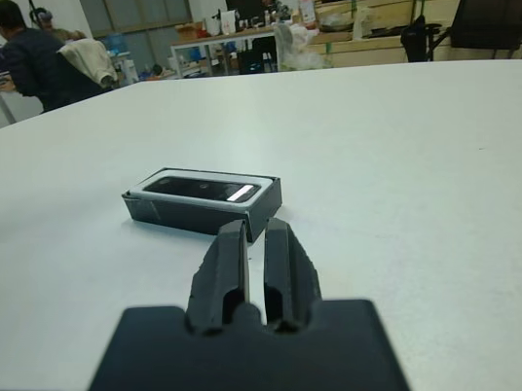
Prompt: Quick question, how long is the box at x=203, y=198? Roughly is fine.
Response: 11 cm

Prompt: How far away from the viewer does the box at x=203, y=198 sit? Roughly is fine.
Response: 19 cm

